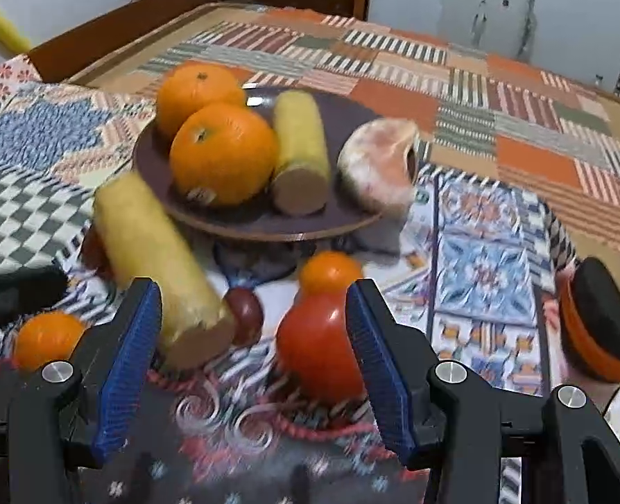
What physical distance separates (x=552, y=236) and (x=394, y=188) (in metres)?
0.209

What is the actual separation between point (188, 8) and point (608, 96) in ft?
4.558

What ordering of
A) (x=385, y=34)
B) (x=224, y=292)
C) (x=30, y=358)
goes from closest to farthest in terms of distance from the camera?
(x=30, y=358)
(x=224, y=292)
(x=385, y=34)

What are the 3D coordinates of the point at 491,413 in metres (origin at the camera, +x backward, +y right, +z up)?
(-0.072, 0.034, -0.031)

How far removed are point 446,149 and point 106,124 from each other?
56.6 centimetres

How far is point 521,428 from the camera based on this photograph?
0.241 ft

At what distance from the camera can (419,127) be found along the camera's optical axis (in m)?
0.753

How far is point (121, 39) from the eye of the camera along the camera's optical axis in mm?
905

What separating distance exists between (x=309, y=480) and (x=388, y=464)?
34mm

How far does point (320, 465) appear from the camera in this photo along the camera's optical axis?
0.166 meters

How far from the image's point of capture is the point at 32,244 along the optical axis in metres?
0.228

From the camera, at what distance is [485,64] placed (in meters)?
1.060

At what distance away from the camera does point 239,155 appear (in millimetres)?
225

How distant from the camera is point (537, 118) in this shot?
849mm

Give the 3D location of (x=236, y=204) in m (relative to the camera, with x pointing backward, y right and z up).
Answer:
(-0.241, -0.042, 0.027)

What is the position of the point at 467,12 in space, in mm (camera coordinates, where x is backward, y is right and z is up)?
(-1450, 667, 920)

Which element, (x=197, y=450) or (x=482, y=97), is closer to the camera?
(x=197, y=450)

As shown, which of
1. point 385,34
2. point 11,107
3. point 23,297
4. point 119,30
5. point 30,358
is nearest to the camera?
point 23,297

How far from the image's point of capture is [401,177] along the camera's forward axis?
0.253 meters

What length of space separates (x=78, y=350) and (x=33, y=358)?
9.0cm

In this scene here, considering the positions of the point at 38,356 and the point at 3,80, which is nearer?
the point at 38,356

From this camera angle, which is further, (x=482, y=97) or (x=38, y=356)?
(x=482, y=97)

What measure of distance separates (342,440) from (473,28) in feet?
5.745
